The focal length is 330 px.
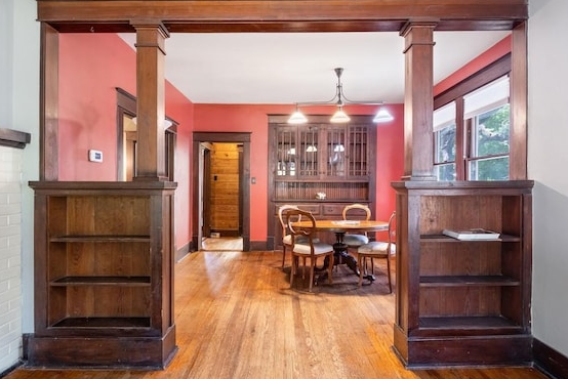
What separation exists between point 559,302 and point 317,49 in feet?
10.1

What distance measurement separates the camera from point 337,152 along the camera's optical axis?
6.23 metres

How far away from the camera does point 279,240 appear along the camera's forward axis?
20.3 feet

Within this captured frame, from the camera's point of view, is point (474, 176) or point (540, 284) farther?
point (474, 176)

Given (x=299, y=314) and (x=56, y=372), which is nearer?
(x=56, y=372)

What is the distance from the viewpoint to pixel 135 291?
8.02ft

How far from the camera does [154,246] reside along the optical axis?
2.23 metres

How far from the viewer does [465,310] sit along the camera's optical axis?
249 cm

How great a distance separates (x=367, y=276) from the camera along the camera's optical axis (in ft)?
13.8

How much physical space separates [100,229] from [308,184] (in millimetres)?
4335

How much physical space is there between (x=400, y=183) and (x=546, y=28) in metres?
1.37

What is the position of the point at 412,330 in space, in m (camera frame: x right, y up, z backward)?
(0.86, -0.94, -2.22)

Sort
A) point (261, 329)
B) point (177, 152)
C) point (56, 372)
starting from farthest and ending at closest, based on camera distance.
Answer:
point (177, 152) → point (261, 329) → point (56, 372)

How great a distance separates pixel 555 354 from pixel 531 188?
3.46 ft

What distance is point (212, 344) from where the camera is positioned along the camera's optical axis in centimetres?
249

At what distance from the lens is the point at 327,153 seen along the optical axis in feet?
20.5

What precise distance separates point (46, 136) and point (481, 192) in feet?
9.76

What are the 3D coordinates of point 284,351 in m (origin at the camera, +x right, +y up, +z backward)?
(0.00, -1.16, -2.38)

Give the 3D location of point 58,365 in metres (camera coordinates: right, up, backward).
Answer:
(-1.50, -1.17, -2.20)

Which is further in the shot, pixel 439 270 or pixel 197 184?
pixel 197 184

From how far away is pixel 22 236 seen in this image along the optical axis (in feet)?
7.41

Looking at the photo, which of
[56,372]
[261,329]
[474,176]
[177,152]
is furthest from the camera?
[177,152]

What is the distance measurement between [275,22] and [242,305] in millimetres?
2537
